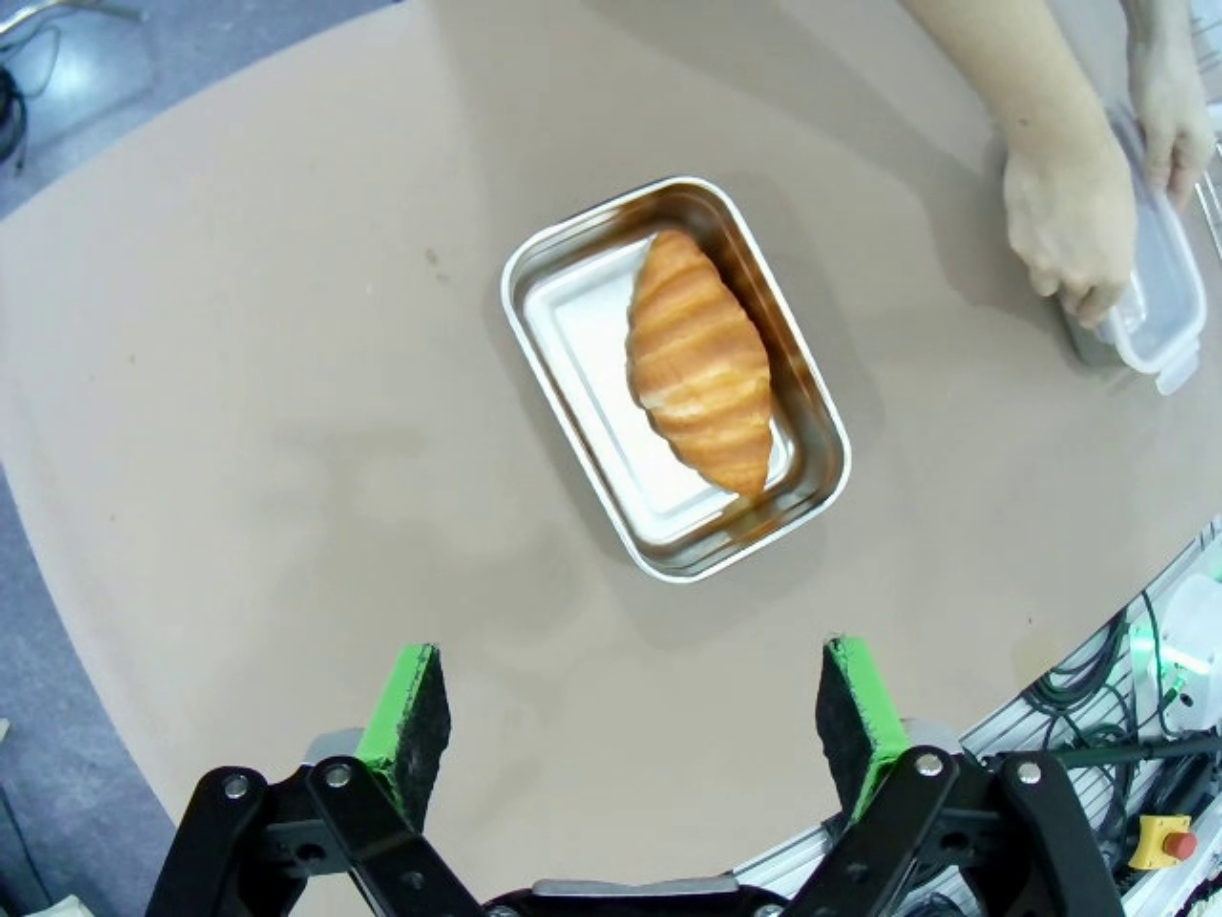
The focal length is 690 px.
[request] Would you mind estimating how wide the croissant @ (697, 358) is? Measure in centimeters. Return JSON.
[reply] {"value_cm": 7.1}
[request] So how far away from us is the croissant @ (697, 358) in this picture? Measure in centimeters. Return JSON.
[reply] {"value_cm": 33.9}
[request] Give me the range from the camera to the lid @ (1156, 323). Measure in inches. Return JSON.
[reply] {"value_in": 16.7}
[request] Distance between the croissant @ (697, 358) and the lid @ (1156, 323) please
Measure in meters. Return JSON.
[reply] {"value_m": 0.406}
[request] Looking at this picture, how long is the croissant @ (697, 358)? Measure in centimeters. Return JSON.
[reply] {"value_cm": 12.6}
